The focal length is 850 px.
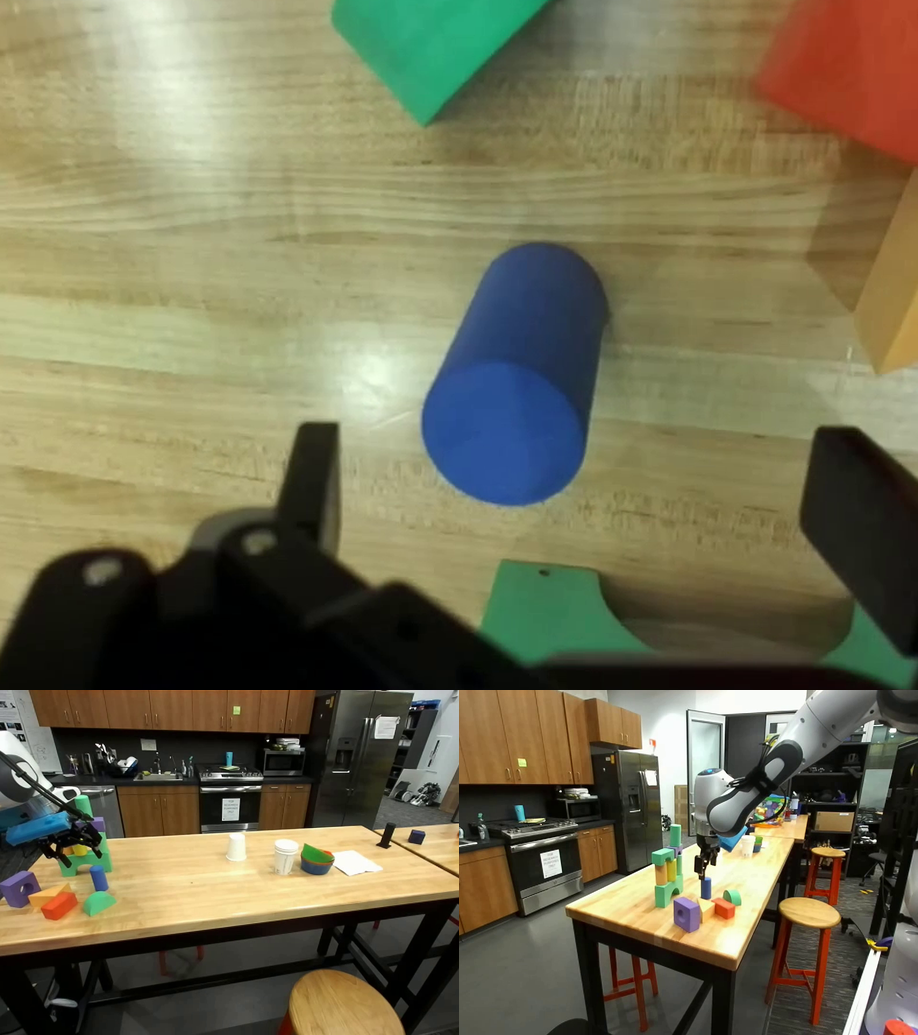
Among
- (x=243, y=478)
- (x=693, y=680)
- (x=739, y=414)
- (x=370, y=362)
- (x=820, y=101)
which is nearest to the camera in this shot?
(x=693, y=680)

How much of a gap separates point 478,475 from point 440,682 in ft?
0.40

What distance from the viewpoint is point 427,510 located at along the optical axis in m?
0.30

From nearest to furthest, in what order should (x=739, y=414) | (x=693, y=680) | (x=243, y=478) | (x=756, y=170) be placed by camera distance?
(x=693, y=680) → (x=756, y=170) → (x=739, y=414) → (x=243, y=478)

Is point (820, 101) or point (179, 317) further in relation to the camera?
point (179, 317)

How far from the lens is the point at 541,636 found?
0.27 metres

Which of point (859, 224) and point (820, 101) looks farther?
point (859, 224)

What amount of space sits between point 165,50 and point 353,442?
14.1 cm

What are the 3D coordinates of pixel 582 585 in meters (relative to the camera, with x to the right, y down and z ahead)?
(0.042, 0.082, 0.291)

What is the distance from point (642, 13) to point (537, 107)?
3.5 centimetres

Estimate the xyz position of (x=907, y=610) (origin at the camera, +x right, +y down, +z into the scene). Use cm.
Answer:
(6.8, 4.0, 13.2)

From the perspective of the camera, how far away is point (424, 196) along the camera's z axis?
25.5 cm

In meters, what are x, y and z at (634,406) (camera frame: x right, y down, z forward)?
(0.055, 0.020, 0.269)

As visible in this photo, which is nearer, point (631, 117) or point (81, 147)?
point (631, 117)

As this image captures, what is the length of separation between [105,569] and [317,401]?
0.638 ft

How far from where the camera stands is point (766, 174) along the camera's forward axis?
0.758 ft

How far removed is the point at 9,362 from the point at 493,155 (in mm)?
209

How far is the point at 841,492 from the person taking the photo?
151mm

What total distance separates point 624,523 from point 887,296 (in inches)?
4.51

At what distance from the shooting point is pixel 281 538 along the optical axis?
113mm

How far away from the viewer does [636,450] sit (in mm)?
276

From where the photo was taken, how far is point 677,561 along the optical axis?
0.29 metres

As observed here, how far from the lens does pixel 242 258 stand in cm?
27.9
